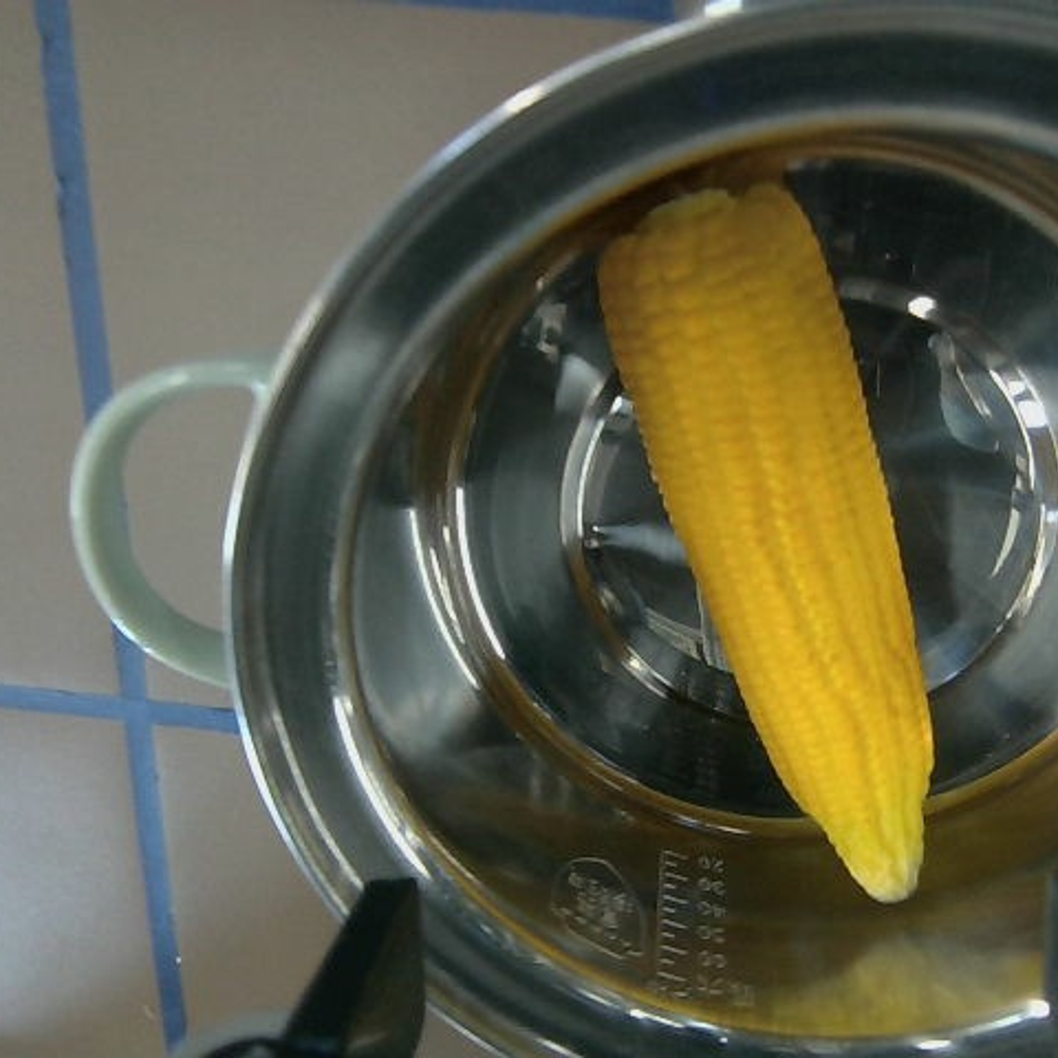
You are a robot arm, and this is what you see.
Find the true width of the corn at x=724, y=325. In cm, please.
4.7 cm
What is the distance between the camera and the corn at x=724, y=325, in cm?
20.5 cm
